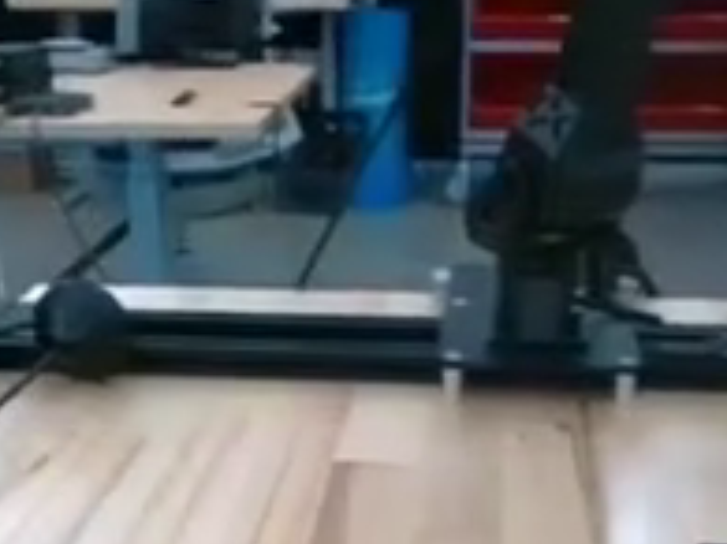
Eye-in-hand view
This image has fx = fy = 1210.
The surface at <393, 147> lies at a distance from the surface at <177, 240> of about 6.7 ft.
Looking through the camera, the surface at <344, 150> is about 14.1 ft away.
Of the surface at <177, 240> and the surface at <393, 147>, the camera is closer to the surface at <177, 240>.
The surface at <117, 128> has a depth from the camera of 6.9 ft.
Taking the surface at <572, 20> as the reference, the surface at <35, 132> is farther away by 4.7 ft.
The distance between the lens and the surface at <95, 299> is 2.6 ft.
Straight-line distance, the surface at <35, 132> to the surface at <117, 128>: 0.5 ft.
